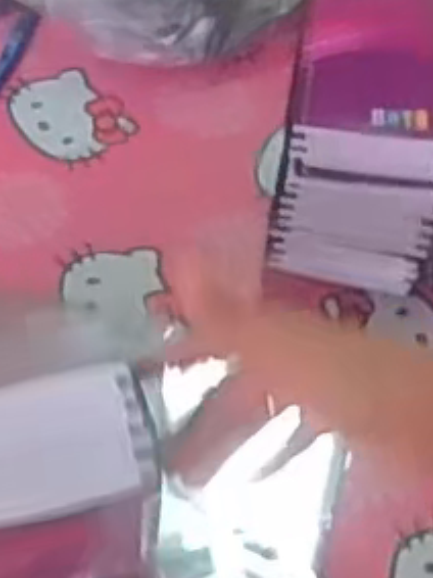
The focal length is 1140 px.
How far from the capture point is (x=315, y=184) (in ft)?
2.146

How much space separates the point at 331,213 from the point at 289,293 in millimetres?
79

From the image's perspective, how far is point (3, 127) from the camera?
0.792 metres

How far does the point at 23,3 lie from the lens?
33.60 inches

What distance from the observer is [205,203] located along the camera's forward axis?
765 millimetres

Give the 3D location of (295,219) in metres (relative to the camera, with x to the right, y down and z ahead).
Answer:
(0.047, -0.042, 0.676)

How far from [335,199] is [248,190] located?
123mm

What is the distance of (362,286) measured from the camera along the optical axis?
0.713m

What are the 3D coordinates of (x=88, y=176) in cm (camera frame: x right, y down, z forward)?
(-8.7, -7.7, 77.1)

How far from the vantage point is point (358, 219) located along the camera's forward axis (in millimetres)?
665

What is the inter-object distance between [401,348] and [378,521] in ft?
0.374

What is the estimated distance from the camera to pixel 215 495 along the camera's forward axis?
24.57 inches

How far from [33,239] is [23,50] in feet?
0.554

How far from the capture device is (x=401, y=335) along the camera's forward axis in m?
0.708

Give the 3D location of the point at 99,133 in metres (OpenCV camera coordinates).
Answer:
(-0.082, -0.109, 0.791)

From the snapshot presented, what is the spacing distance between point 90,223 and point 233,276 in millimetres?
102

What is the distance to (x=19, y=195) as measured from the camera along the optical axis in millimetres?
762

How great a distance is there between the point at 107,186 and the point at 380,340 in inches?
8.33
